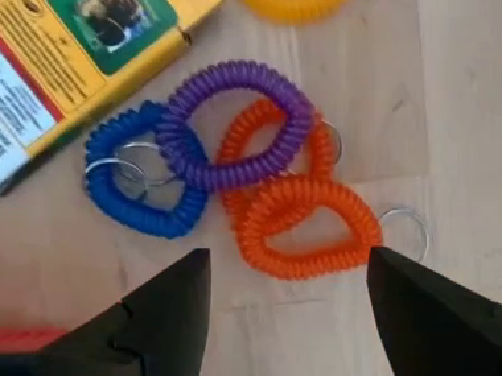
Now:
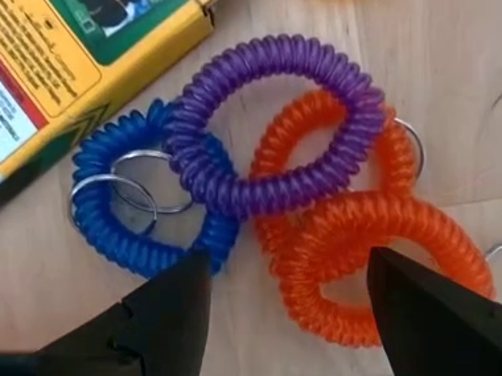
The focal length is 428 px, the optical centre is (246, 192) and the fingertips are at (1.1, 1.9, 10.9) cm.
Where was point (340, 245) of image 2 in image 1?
[279, 211]
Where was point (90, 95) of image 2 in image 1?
[97, 97]
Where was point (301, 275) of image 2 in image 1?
[252, 231]
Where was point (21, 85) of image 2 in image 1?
[43, 87]
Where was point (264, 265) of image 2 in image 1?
[225, 223]
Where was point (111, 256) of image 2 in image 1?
[115, 217]
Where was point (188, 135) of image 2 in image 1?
[173, 132]
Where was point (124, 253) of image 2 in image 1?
[124, 215]
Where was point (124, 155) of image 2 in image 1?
[124, 144]
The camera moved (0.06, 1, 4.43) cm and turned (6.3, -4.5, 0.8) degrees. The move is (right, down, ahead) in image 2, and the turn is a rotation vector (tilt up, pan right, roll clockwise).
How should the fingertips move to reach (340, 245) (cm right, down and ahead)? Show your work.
In image 1: (279, 211)
Lens distortion: small
With the camera's turn undone = (279, 211) rotated by (-6.3, 4.5, -0.8) degrees = (314, 258)
Parallax in x = 314 − 340 = -26 px
Pixels from centre = 314 − 246 = 68 px
Depth = (focal length × move right − pixels from centre × move ahead) ÷ parallax = (428 × 0.06 − 68 × 4.43) ÷ (-26) = (25.68 − 301.24) ÷ (-26) = -275.56 ÷ (-26) = 10.6 cm
Right of the camera = (x − centre x) × depth ÷ focal length = (340 − 246) × 10.6 ÷ 428 = 2.3 cm
Down from the camera = (y − centre y) × depth ÷ focal length = (245 − 192) × 10.6 ÷ 428 = 1.3 cm
Offset = (right, down, depth) − fingertips = (2.3, 1.3, 10.6) − (1.1, 1.9, 10.9) = (1.2, -0.6, -0.3) cm
Between the fingers? yes
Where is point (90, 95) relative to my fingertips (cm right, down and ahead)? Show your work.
In image 1: (97, 97)
Lens distortion: small
With the camera's turn undone = (97, 97) rotated by (-6.3, 4.5, -0.8) degrees = (135, 149)
Parallax in y = 149 − 95 = 54 px
Pixels from centre = 149 − 192 = -43 px
Depth = (focal length × move down − pixels from centre × move ahead) ÷ parallax = (428 × 1 − (-43) × 4.43) ÷ 54 = (428 − (-190.49)) ÷ 54 = 618.49 ÷ 54 = 11.5 cm
Right of the camera = (x − centre x) × depth ÷ focal length = (90 − 246) × 11.5 ÷ 428 = -4.2 cm
Down from the camera = (y − centre y) × depth ÷ focal length = (95 − 192) × 11.5 ÷ 428 = -2.6 cm
Offset = (right, down, depth) − fingertips = (-4.2, -2.6, 11.5) − (1.1, 1.9, 10.9) = (-5.3, -4.5, 0.6) cm
Between the fingers? no
